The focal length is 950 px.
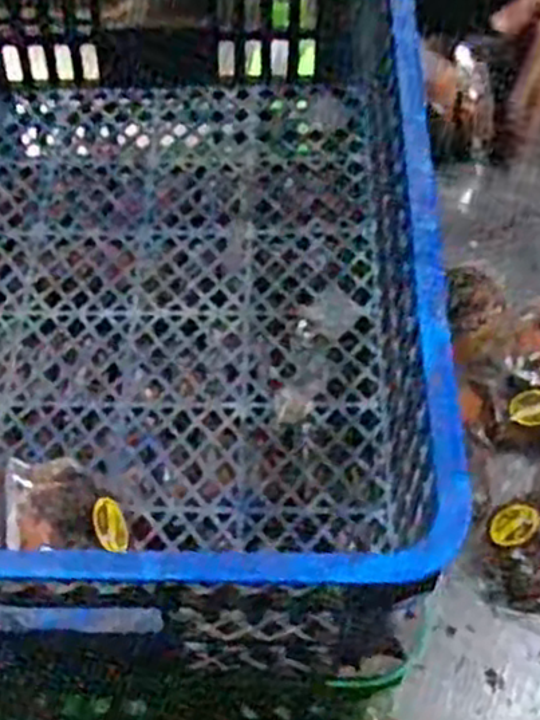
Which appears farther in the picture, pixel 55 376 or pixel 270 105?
pixel 270 105

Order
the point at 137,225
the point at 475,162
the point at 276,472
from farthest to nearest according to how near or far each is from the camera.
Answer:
the point at 475,162
the point at 137,225
the point at 276,472

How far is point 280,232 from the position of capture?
0.81 m

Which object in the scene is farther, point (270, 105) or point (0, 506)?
point (270, 105)

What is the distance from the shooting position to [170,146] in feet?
2.87

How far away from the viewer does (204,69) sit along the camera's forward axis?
92.0 cm

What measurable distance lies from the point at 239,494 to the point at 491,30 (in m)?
0.60

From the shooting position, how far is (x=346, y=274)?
77.5 cm

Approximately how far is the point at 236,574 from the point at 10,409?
283 millimetres

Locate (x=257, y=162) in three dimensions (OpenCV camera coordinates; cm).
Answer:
(-1.3, -16.5, 86.5)

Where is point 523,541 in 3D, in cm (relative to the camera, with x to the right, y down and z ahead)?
(19.5, 14.0, 74.0)

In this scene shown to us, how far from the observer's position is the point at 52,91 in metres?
0.91

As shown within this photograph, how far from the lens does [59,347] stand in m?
0.73

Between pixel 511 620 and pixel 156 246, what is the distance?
409mm

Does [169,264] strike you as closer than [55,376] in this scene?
No

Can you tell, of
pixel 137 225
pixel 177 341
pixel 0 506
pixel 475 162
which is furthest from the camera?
pixel 475 162

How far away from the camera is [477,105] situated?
102.7 centimetres

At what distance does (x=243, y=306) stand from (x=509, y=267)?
0.32 metres

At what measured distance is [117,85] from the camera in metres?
0.91

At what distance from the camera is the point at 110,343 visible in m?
0.73

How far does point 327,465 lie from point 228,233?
24.1 centimetres

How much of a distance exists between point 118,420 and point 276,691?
0.757ft

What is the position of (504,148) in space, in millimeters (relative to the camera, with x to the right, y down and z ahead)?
(232, -206, 1034)
